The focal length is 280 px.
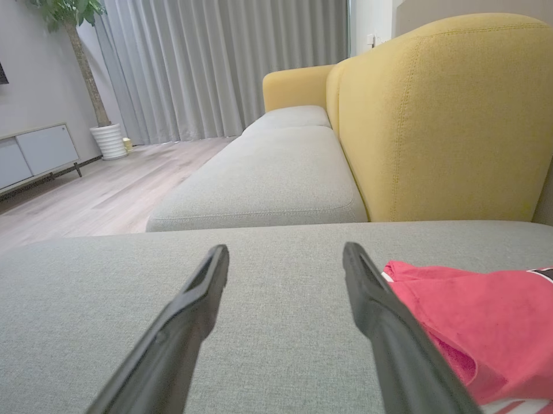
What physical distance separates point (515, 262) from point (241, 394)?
0.358m

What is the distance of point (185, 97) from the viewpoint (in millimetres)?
3834

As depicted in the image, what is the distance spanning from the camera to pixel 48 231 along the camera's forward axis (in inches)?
63.52

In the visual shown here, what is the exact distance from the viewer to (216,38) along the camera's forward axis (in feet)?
11.574

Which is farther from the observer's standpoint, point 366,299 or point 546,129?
point 546,129

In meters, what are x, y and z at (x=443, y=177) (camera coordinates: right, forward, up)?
(0.315, 0.531, 0.056)

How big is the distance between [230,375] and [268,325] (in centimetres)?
6.1

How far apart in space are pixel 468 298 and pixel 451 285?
0.022m

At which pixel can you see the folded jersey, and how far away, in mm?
[518,321], 214 mm

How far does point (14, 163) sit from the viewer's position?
2.143 meters

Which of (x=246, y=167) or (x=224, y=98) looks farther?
(x=224, y=98)

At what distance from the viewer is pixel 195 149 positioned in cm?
335.7

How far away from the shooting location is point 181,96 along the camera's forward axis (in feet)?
12.646

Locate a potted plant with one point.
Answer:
(106, 138)

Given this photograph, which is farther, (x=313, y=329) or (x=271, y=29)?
(x=271, y=29)

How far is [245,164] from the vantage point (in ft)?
3.079

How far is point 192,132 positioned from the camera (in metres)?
4.020

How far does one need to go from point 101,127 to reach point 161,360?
3.878 meters

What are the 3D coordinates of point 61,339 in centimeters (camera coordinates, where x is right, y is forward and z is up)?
(-23.9, 30.0, -14.7)
